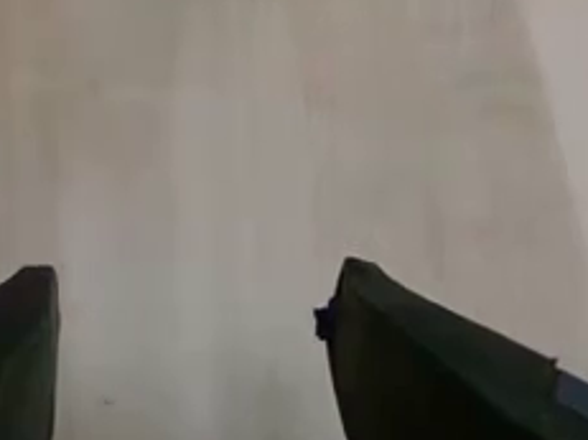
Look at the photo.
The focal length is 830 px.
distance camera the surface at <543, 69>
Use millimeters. 174 millimeters
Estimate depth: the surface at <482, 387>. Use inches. 3.0 inches
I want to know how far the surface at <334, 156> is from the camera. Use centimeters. 15.9 centimeters
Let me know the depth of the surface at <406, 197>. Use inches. 6.2 inches
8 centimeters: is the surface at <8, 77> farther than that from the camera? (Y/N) Y
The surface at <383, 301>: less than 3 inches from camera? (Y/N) N
